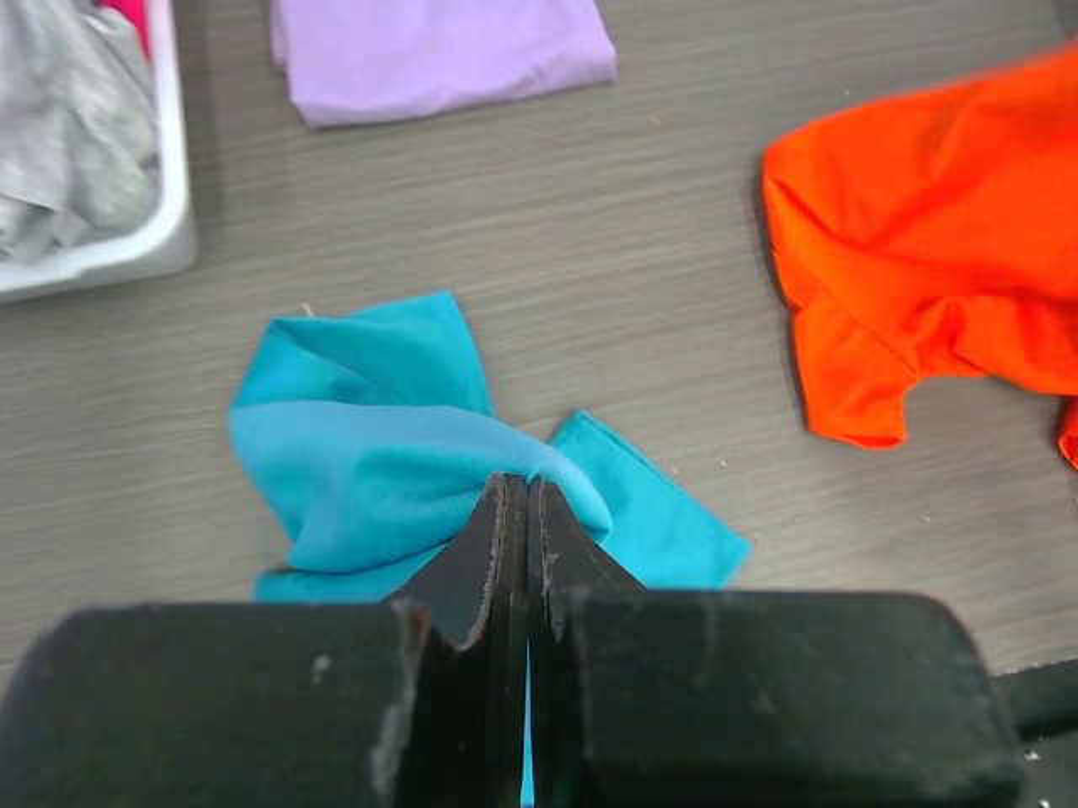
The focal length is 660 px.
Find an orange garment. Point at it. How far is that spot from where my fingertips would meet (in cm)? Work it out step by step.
Where the fingertips would meet: pixel (525, 488), depth: about 14.9 cm
Orange garment: pixel (922, 209), depth: about 42.8 cm
Ahead = object depth - fingertip depth = 42.8 - 14.9 = 27.9 cm
Right of the fingertips: about 25.3 cm
Down from the fingertips: about -14.8 cm
Straight-line distance = sqrt(ahead^2 + right^2 + down^2) = sqrt(27.9^2 + 25.3^2 + (-14.8)^2) = 40.5 cm
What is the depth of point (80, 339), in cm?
44.8
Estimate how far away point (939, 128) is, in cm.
40.2
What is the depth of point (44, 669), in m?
0.032
